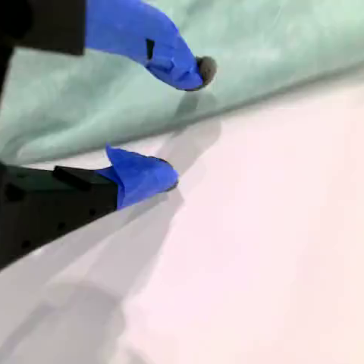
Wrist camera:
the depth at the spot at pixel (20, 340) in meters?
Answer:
That's 0.153 m.
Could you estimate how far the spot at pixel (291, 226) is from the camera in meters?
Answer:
The spot at pixel (291, 226) sits about 0.134 m away.
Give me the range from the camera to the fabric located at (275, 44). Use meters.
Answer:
About 0.155 m from the camera.
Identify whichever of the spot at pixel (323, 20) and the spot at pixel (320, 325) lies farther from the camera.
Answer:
That's the spot at pixel (323, 20).
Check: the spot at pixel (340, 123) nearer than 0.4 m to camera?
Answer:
Yes
